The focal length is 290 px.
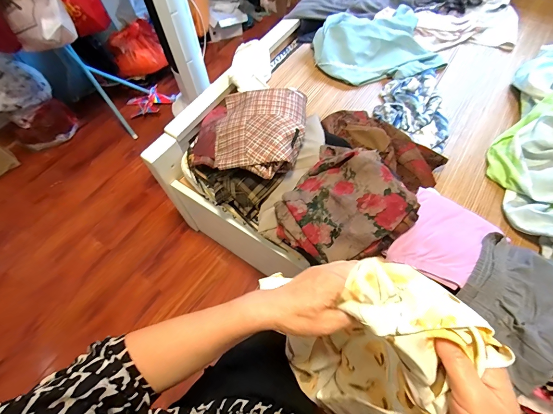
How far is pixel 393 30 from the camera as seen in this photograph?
101.8 centimetres

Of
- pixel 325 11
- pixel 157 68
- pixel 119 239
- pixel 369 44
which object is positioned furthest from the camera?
pixel 157 68

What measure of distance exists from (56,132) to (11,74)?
1.025ft

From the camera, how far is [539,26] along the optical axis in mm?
1102

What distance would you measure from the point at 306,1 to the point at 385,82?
438mm

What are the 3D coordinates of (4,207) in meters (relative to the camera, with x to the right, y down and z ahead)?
(-1.202, 0.001, 1.293)

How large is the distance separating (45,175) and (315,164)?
1320mm

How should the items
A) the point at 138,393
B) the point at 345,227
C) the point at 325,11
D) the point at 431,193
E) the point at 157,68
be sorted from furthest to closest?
the point at 157,68
the point at 325,11
the point at 431,193
the point at 345,227
the point at 138,393

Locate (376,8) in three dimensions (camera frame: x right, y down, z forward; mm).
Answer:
(388, -774, 1138)

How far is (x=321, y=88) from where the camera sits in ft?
3.289

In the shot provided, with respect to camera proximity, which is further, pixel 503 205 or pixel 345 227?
pixel 503 205

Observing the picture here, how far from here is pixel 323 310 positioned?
311mm

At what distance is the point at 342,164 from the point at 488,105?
62.2cm

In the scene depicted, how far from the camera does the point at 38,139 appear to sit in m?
1.467

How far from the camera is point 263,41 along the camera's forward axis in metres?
0.994

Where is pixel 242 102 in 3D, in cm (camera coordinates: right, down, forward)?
(-9.2, -28.4, 79.3)

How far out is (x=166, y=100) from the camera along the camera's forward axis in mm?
1531

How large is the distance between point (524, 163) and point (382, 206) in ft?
1.541

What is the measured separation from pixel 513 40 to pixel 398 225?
97.8 cm

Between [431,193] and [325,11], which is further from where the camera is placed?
[325,11]

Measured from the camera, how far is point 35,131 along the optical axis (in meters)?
1.417

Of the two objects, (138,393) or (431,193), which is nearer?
(138,393)

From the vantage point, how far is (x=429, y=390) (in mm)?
251
